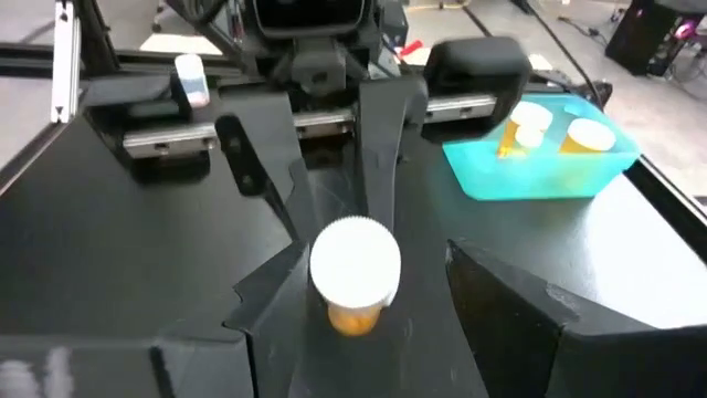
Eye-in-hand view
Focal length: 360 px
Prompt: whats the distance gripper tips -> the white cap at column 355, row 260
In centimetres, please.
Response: 1.2 cm

